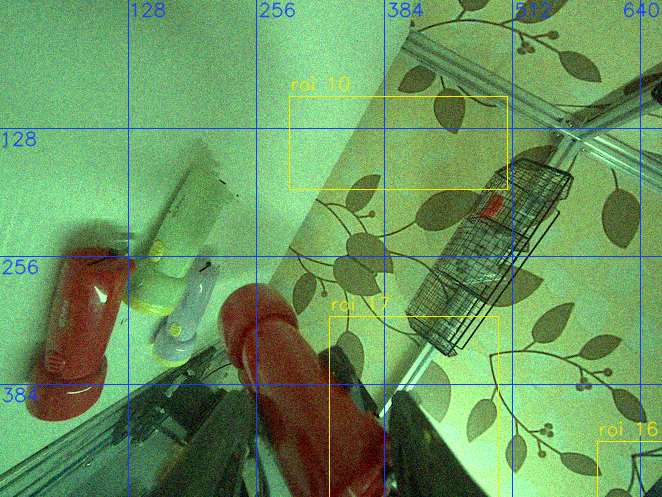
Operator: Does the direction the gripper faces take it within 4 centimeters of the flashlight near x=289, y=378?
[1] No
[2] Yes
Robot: [2]
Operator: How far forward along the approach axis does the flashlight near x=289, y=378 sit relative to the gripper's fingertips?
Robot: 2.2 centimeters
